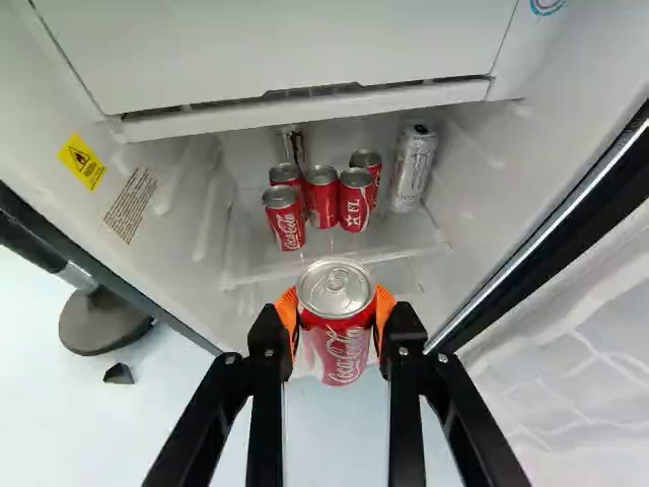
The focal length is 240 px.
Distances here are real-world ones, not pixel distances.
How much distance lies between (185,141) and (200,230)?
4.96 inches

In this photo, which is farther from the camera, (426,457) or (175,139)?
(426,457)

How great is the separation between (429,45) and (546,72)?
119mm

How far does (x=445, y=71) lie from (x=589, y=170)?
0.511ft

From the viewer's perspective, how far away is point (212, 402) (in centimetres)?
10.2

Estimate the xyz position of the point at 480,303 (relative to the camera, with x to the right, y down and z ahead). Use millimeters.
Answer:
(234, 81, 387)

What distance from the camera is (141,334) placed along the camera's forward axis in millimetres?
678

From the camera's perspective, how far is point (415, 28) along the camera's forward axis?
0.590 ft

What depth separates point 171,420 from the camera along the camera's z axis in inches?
23.77

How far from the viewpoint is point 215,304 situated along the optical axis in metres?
0.354

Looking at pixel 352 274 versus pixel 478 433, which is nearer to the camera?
pixel 478 433

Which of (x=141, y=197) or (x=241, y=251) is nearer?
(x=141, y=197)

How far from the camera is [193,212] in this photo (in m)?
0.333

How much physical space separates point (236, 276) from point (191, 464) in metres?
0.341

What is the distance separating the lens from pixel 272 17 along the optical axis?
15.8 cm

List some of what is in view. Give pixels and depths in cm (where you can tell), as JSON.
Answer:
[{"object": "red can", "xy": [347, 350], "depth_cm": 16.7}, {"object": "shelf", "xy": [390, 236]}]

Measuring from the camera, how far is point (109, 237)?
188 millimetres

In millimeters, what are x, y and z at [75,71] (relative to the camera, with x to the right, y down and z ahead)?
(-178, -125, 158)
